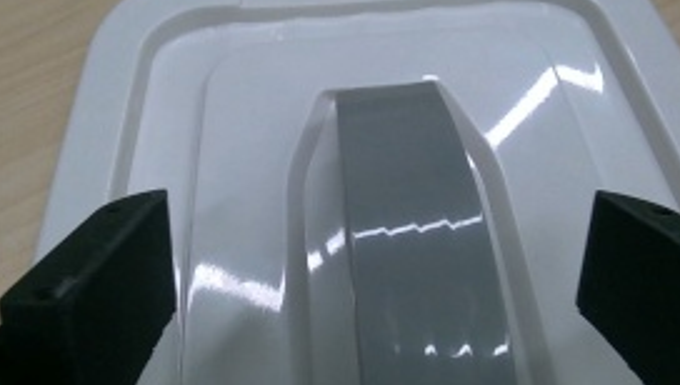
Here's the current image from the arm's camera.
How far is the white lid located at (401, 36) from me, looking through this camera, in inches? 6.6 inches
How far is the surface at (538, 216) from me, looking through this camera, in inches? 5.6 inches
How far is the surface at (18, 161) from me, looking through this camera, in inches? 6.0 inches
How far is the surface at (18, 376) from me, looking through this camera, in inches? 2.5 inches
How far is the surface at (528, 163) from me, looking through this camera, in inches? 5.8 inches
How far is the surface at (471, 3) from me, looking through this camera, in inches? 6.8 inches
